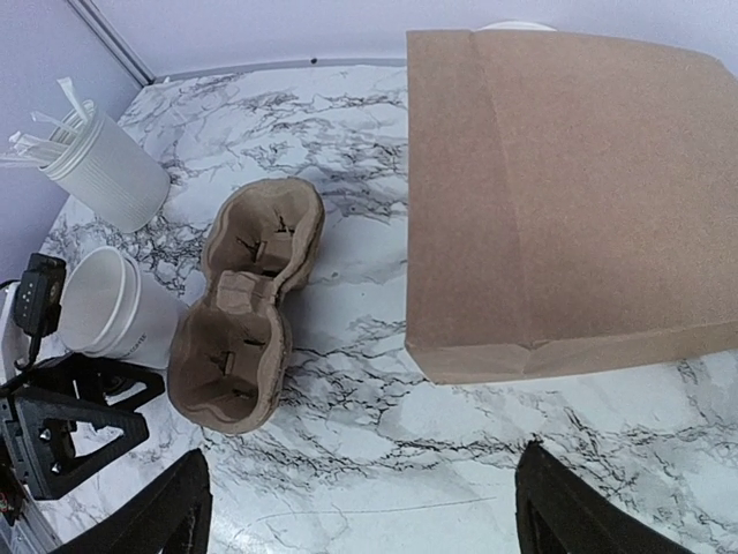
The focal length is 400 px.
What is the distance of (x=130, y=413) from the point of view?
196mm

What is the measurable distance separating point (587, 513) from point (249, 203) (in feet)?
1.14

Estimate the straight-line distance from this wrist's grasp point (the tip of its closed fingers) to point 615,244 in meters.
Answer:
0.16

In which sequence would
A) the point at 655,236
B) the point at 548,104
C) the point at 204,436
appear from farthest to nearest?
the point at 204,436
the point at 548,104
the point at 655,236

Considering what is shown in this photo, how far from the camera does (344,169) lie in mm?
400

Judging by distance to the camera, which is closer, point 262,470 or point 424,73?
point 424,73

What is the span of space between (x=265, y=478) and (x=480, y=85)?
33.6 centimetres

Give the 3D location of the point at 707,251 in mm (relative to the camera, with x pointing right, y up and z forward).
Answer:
(179, 12, 150)

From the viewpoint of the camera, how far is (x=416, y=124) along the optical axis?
23.8 cm

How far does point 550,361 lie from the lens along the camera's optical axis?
0.20m

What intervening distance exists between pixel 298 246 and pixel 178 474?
0.777 ft

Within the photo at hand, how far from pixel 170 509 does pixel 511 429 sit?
24.4 centimetres

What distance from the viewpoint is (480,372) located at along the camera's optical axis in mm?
230

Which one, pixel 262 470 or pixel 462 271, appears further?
pixel 262 470

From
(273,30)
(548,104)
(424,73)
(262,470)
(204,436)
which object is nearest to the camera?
(548,104)

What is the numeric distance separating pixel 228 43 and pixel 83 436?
0.61m

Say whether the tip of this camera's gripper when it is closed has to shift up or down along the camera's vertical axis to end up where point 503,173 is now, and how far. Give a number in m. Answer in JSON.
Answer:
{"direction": "up", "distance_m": 0.107}

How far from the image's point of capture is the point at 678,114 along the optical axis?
0.19 meters

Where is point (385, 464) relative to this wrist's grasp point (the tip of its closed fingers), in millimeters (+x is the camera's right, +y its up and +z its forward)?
(18, -88, 176)

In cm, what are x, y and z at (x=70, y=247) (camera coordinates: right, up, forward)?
(-46.0, 4.2, 51.9)

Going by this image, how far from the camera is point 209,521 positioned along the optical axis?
89 mm

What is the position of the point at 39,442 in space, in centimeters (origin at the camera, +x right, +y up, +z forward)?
(-17.8, -9.4, 15.8)

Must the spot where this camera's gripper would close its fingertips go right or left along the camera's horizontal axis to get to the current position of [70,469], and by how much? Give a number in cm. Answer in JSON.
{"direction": "left", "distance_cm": 16.8}

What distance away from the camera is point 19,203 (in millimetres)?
524

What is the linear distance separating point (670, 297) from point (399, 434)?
0.669ft

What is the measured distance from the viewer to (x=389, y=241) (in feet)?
1.14

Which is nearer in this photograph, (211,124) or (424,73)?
(424,73)
